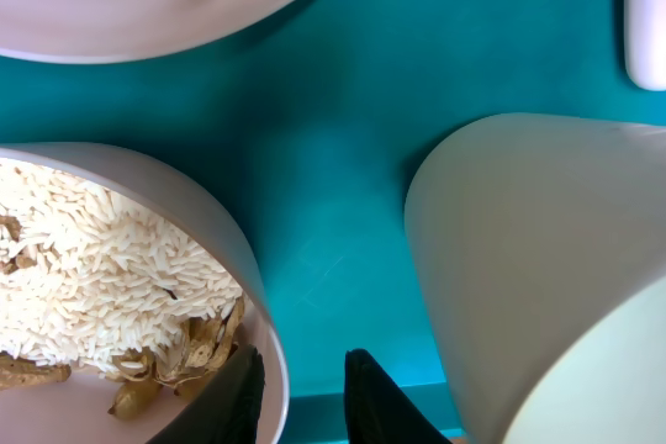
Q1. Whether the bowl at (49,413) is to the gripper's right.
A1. No.

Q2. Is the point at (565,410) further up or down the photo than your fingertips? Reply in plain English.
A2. In the photo, the point at (565,410) appears further down.

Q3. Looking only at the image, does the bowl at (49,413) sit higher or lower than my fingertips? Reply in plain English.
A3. The bowl at (49,413) is lower in the image.

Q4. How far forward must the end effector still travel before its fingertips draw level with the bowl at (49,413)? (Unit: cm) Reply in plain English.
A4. To be level with the bowl at (49,413), the gripper must still advance 2.4 centimetres.

